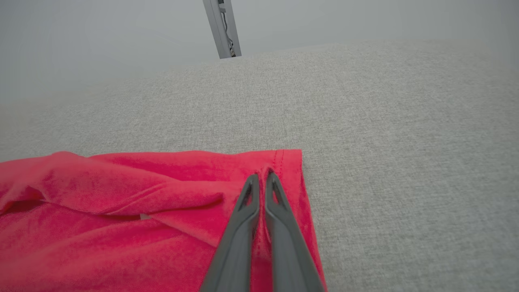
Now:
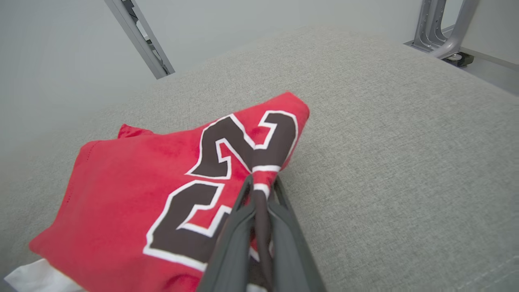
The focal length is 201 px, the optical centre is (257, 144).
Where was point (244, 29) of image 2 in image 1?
[335, 17]
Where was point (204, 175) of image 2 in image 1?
out of view
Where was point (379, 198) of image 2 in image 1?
out of view
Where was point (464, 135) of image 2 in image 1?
out of view
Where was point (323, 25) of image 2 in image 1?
[473, 47]
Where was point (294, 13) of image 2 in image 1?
[401, 12]
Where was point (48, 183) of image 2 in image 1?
hidden
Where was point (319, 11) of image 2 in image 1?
[432, 17]
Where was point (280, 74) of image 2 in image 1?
[431, 116]
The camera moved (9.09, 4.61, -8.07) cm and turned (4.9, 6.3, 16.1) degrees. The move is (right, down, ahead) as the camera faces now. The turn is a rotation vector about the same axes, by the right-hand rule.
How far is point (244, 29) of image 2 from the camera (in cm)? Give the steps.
In image 1: (335, 17)
Lens distortion: small
With the camera's turn undone = (335, 17) rotated by (-4.9, -6.3, -16.1) degrees = (275, 30)
Disparity in x = 275 - 244 = 31 px
Pixels from centre = 275 - 257 = 18 px
Depth = (focal length * move right - pixels from centre * move ahead) / disparity = (201 * 9.09 - 18 * (-8.07)) / 31 = (1827.09 - (-145.26)) / 31 = 1972.35 / 31 = 63.6 cm
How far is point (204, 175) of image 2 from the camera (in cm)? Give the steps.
In image 1: out of view, so can't triangulate
Depth ≈ 11.5 cm
